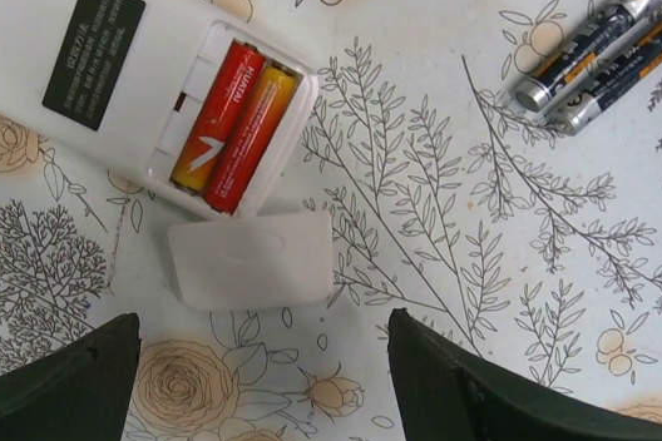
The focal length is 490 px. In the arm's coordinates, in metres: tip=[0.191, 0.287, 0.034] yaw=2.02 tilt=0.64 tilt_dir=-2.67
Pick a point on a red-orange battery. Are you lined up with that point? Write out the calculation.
Red-orange battery: at (240, 69)
Where the gripper would land if it went straight down: (264, 309)
Offset right in the image: about -0.006 m
Offset up in the image: about 0.074 m
Image right, in the arm's axes = (cos(yaw), sin(yaw)) = (cos(2.02), sin(2.02)) = (-0.434, 0.901)
Image up, in the arm's axes = (-sin(yaw), cos(yaw)) = (-0.901, -0.434)
Move = offset right * image right + offset up * image up = -0.006 * (-0.434, 0.901) + 0.074 * (-0.901, -0.434) = (-0.064, -0.038) m
Target = tip + move = (0.191, 0.287) + (-0.064, -0.038) = (0.127, 0.249) m
Distance to move = sqrt((-0.064)^2 + (-0.038)^2) = 0.074 m
Lined up (within 0.02 m)? 0.074 >= 0.02, so no
